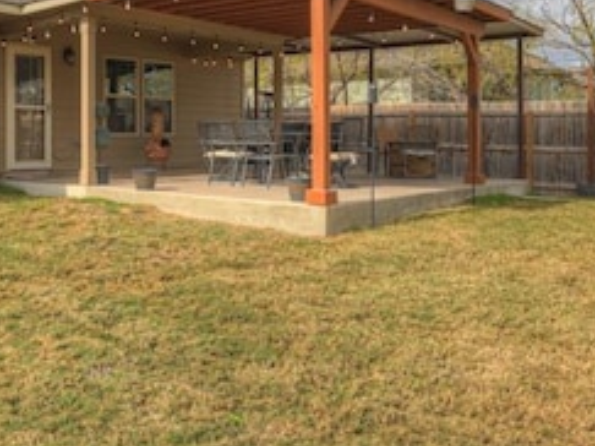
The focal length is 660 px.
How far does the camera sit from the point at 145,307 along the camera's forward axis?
4.73m

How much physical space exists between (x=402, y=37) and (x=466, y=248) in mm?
6307

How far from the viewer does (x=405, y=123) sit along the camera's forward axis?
558 inches

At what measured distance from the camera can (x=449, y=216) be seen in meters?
9.02

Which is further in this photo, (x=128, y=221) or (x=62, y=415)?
(x=128, y=221)

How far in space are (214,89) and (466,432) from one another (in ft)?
34.3

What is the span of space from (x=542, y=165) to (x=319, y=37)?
7449 mm

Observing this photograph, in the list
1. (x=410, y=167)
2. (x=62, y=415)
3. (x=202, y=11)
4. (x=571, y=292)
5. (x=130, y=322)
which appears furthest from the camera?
(x=410, y=167)

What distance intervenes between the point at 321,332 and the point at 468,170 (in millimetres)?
7258

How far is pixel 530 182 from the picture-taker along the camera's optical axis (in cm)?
1277

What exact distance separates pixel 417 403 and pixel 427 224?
4.72 meters

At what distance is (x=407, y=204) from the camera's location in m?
8.80

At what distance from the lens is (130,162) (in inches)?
445

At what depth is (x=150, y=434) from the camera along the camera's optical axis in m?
3.21

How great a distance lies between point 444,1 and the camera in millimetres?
9974

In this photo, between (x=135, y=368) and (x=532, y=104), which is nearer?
(x=135, y=368)

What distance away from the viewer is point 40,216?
719cm

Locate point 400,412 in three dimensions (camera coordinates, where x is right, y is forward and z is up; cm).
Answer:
(48, 370, -94)

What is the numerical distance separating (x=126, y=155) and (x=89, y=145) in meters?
2.90

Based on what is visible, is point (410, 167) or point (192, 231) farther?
point (410, 167)

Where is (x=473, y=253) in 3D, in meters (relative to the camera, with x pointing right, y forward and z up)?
(1.67, 7.07, -0.24)

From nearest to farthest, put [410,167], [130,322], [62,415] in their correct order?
1. [62,415]
2. [130,322]
3. [410,167]

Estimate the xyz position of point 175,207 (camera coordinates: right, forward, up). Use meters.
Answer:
(-1.50, 7.81, 0.21)
